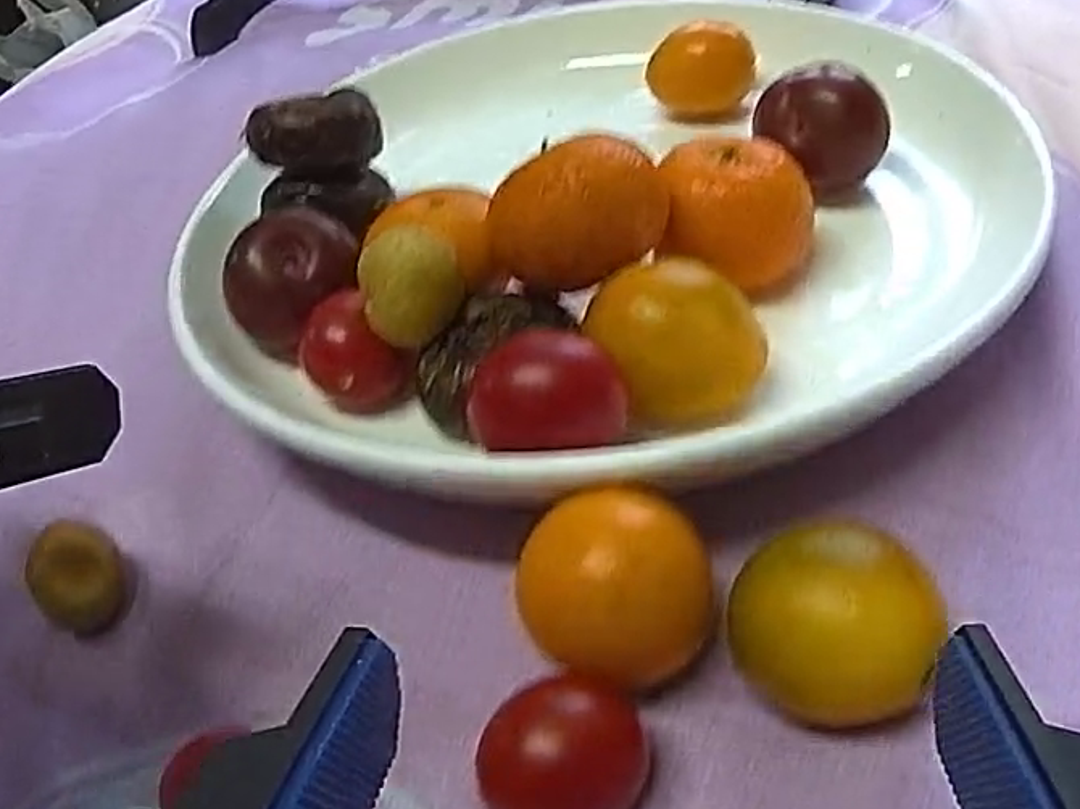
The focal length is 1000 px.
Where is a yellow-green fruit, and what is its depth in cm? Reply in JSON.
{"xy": [834, 621], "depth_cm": 16.5}
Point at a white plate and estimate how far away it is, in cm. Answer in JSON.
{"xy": [964, 194], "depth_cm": 28.1}
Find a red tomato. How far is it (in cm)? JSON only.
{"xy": [563, 756], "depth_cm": 15.6}
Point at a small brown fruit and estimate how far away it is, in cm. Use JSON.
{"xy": [74, 572], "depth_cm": 20.2}
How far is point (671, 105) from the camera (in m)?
0.34
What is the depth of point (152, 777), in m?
0.18
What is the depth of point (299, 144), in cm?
27.3
